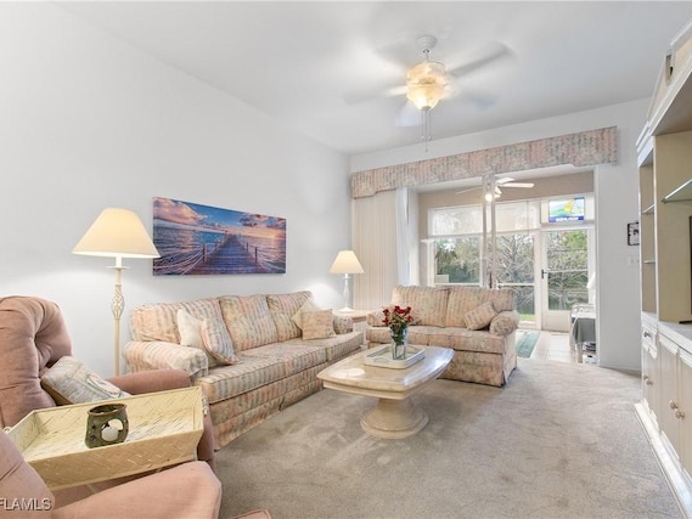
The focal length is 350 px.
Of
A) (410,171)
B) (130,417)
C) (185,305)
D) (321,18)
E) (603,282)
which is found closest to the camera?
(130,417)

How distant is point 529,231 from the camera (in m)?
6.53

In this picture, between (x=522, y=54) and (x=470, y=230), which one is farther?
(x=470, y=230)

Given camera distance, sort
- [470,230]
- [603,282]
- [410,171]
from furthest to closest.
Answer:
[470,230]
[410,171]
[603,282]

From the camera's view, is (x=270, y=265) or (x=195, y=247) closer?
(x=195, y=247)

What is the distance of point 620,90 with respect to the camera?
3.46m

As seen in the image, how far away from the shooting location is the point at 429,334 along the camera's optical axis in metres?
3.66

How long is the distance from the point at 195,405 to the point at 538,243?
21.7 ft

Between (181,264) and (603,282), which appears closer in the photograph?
(181,264)

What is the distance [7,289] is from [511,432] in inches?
131

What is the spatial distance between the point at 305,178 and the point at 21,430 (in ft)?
12.8

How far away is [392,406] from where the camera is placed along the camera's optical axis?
2.46 metres

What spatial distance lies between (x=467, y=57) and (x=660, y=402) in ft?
9.17

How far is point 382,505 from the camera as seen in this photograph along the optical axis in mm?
1695

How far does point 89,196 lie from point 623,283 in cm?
507

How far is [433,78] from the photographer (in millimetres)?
2698

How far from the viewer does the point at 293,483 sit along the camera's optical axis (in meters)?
1.89

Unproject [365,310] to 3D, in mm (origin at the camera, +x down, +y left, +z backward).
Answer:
(764, -297, -5286)

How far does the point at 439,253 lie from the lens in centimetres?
704

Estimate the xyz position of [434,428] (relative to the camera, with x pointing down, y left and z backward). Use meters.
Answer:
(1.19, -0.63, -2.46)

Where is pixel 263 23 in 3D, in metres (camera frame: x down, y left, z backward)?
(-1.67, 0.58, -2.52)

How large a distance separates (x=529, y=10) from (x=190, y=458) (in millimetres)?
3147

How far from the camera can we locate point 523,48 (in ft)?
9.02
